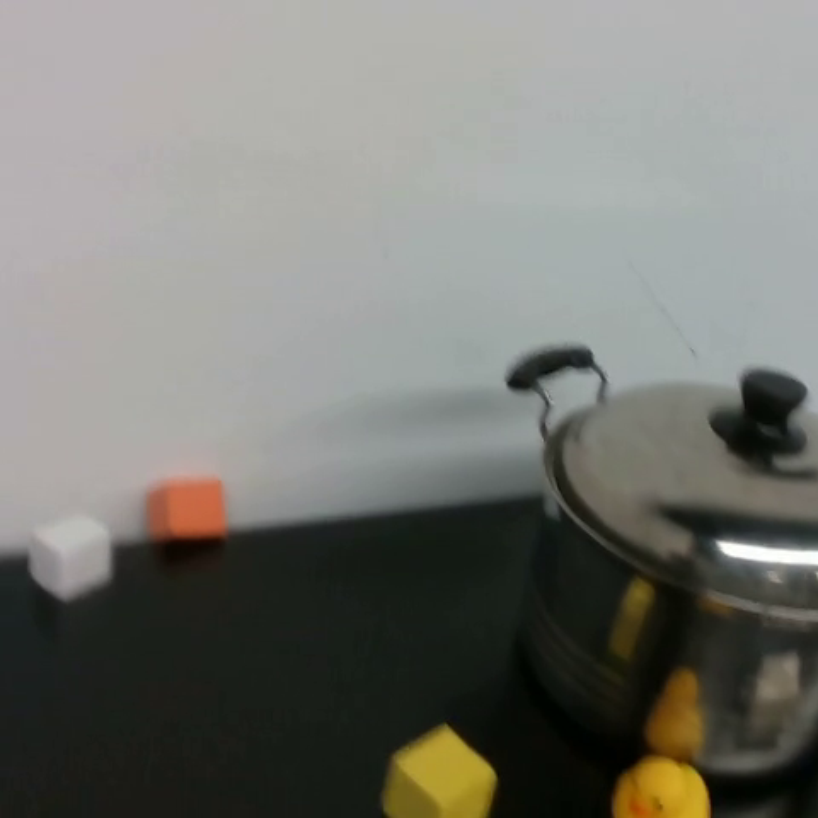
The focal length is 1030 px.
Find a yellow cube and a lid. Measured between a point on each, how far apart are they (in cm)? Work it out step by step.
Yellow cube: at (437, 779), depth ≈ 47.2 cm
Lid: at (743, 498), depth ≈ 50.9 cm
Offset across the image ≈ 19.4 cm
Depth offset = 50.9 - 47.2 = 3.7 cm
Straight-line distance = √(offset across the image² + depth offset²) = √(19.4² + 3.7²) = 19.7 cm
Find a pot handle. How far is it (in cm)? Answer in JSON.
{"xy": [547, 362], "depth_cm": 68.7}
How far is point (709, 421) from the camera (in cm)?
58.1
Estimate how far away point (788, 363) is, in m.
0.883
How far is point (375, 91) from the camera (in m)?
0.617
